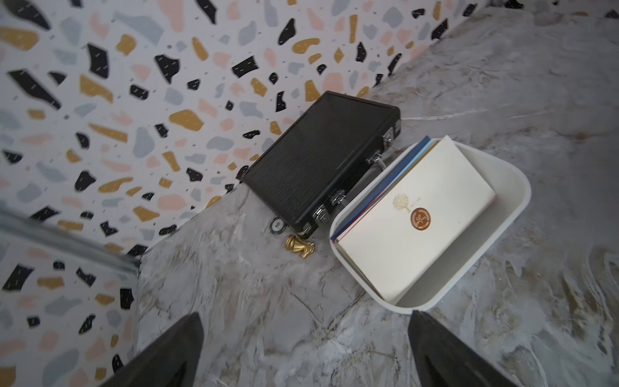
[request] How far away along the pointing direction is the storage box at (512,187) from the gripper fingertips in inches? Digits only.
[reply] 7.5
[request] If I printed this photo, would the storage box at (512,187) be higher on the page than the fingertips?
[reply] yes
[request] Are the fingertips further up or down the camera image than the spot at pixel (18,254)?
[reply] down
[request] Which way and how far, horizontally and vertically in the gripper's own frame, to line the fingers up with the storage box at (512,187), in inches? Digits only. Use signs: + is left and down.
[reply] -10.4, 0.8
